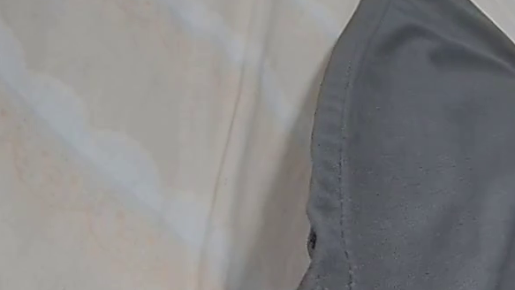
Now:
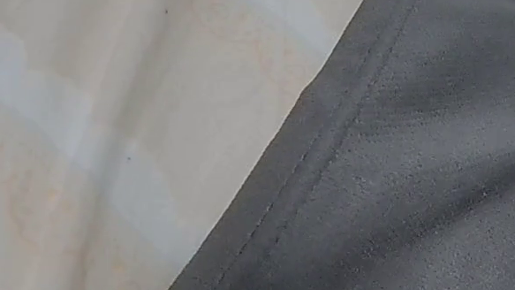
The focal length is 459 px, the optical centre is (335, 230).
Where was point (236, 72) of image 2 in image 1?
[303, 41]
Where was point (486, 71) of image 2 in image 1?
[425, 65]
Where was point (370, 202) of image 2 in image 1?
[374, 114]
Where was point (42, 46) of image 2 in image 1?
[211, 3]
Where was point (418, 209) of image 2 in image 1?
[396, 123]
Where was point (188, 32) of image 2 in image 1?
[279, 15]
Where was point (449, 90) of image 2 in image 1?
[406, 71]
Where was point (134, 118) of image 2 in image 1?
[262, 49]
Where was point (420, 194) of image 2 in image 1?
[397, 116]
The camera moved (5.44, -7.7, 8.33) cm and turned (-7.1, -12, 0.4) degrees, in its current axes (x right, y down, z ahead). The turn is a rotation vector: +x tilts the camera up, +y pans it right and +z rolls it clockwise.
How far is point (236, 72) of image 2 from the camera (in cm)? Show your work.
Same point in image 1: (303, 41)
Lens distortion: too large to triangulate
Estimated depth ≈ 11.8 cm
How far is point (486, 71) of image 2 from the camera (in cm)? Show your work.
Same point in image 1: (425, 65)
Lens distortion: too large to triangulate
Estimated depth ≈ 15.8 cm
